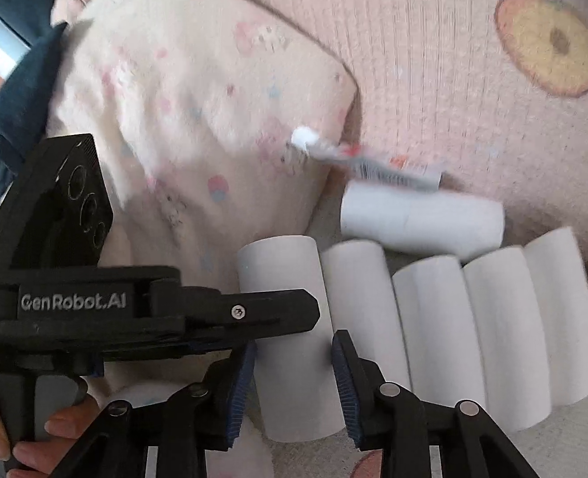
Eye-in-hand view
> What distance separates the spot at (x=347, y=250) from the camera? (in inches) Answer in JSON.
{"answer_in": 5.7}
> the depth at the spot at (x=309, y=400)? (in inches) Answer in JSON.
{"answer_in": 4.2}
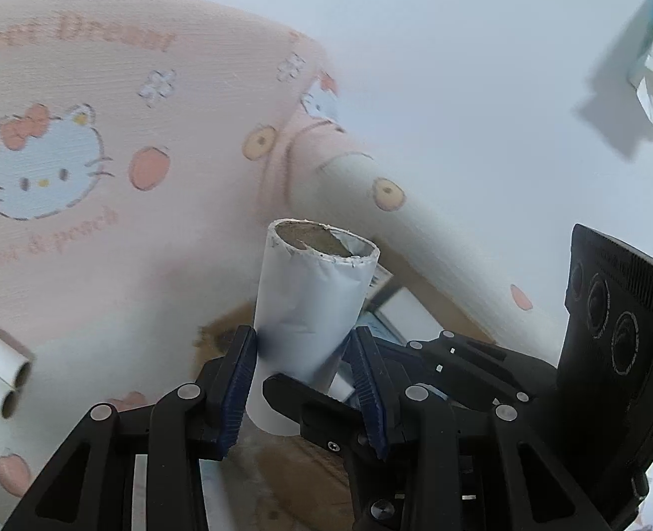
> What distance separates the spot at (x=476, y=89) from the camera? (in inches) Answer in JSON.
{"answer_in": 17.8}
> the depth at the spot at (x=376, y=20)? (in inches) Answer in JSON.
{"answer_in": 19.0}
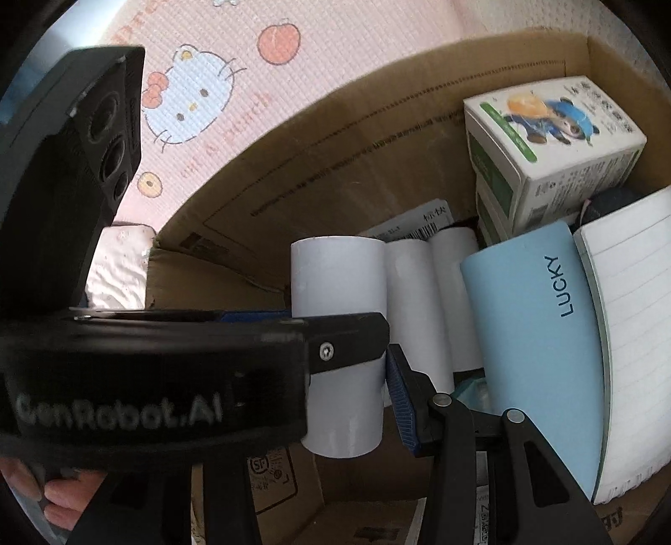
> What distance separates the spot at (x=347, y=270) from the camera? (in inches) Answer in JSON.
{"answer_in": 3.9}
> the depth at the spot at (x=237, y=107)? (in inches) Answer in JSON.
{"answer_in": 12.7}
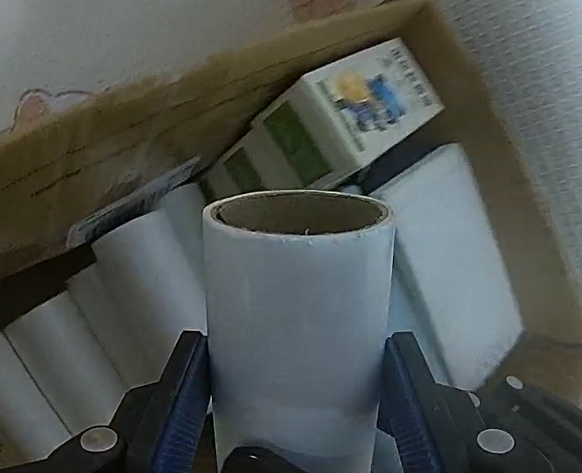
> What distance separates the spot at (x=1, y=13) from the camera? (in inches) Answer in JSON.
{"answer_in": 11.4}
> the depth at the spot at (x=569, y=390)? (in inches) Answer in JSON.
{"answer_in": 10.5}
